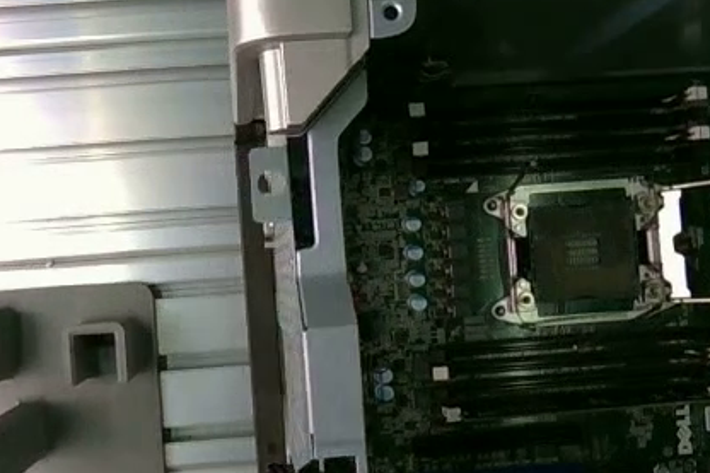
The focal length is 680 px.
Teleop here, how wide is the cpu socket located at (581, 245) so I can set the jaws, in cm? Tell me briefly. The true width of the cpu socket located at (581, 245) is 8.2 centimetres.
